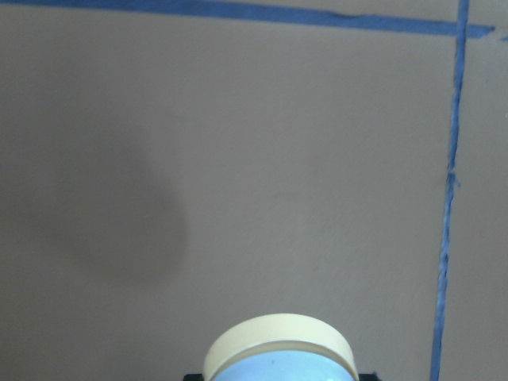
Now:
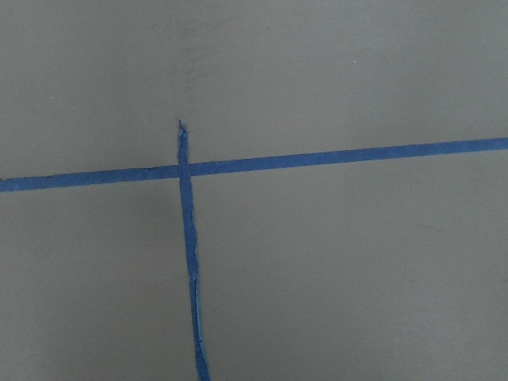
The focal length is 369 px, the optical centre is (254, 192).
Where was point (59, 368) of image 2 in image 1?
out of view
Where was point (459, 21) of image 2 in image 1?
out of view
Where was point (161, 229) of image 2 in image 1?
out of view
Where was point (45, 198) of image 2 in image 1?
out of view
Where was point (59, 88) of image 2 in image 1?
out of view
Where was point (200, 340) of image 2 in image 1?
out of view
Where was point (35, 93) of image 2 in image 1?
out of view
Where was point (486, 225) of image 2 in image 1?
[277, 124]
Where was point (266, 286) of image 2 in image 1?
out of view
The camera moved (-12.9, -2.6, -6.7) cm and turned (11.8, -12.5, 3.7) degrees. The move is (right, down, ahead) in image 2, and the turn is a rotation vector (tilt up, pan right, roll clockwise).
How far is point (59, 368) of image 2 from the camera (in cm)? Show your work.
In image 1: out of view, so can't triangulate
Estimated depth ≈ 27.7 cm
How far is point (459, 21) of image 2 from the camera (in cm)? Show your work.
In image 1: out of view, so can't triangulate
Estimated depth ≈ 32.2 cm
